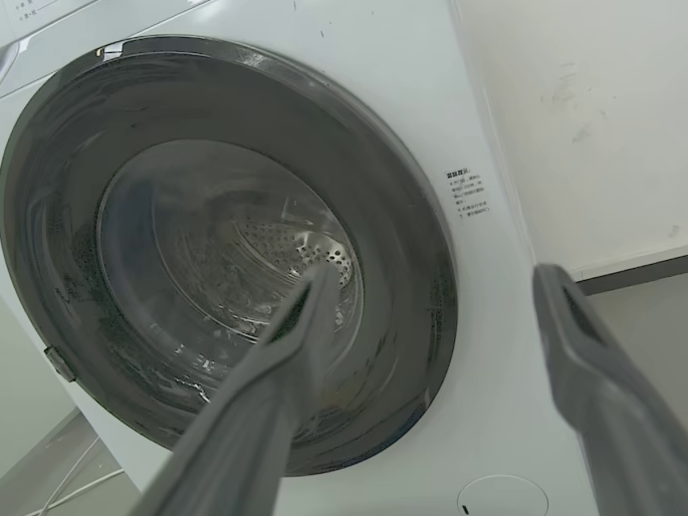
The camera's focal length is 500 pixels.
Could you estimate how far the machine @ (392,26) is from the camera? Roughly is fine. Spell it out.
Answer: Forty centimetres.
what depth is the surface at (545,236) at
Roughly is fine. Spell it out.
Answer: One hundred four centimetres.
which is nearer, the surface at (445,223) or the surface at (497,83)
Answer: The surface at (445,223).
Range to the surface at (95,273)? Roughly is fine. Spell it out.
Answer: Sixty centimetres.
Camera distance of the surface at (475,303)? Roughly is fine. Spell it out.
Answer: Forty-nine centimetres.
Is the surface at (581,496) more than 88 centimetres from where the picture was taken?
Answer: No.
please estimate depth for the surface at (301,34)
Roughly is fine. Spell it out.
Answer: Forty-three centimetres.
